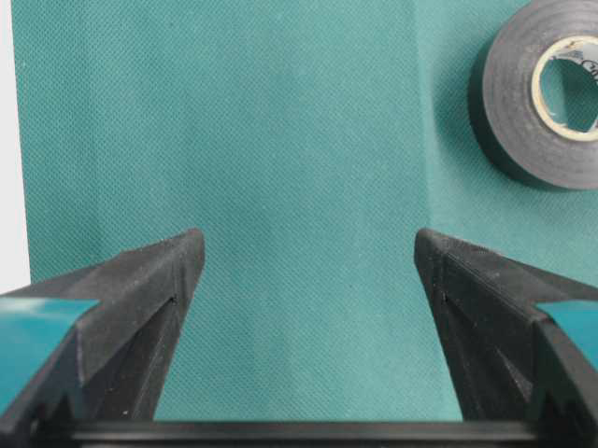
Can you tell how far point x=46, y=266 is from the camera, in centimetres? Maybe 20.9 cm.
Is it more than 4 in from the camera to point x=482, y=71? yes
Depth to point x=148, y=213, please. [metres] Its depth is about 0.213 m.
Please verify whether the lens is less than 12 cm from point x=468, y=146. no
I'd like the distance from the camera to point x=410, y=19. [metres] Estimated at 0.221 m.
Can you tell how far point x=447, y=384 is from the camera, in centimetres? Around 21.7 cm.
